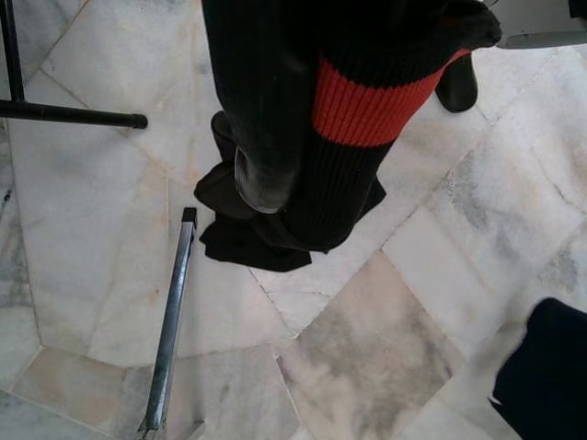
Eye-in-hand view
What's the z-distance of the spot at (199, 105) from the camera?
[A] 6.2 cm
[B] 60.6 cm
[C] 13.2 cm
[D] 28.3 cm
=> B
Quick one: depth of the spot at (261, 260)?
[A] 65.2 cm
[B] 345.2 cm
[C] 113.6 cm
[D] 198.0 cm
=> A
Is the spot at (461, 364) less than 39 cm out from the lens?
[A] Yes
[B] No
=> B
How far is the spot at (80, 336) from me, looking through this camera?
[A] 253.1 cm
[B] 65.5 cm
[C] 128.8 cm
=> B
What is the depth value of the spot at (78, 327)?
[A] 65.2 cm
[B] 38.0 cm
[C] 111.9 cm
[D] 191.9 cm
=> A
